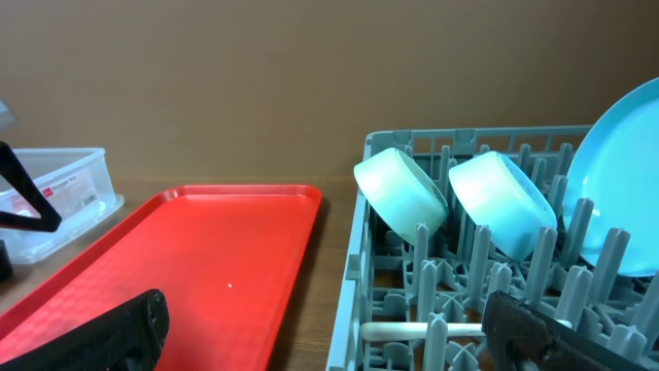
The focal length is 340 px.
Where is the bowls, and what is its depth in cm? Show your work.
Pixel: (402, 191)
Opposite edges: (369, 158), (436, 231)
Span in pixels = sqrt((436 - 369)^2 + (231 - 158)^2) = 99 px
Real span ≈ 10.4 cm
Distance = focal length * real span / span in pixels = 340 * 10.4 / 99 = 35.7 cm
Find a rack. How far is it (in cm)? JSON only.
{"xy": [360, 259], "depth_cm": 26.0}
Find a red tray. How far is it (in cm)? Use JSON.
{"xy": [207, 247], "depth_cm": 45.1}
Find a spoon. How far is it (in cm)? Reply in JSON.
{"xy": [402, 330], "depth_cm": 26.6}
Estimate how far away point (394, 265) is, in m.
0.386
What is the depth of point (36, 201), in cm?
27.1
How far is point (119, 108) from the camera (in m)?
0.664
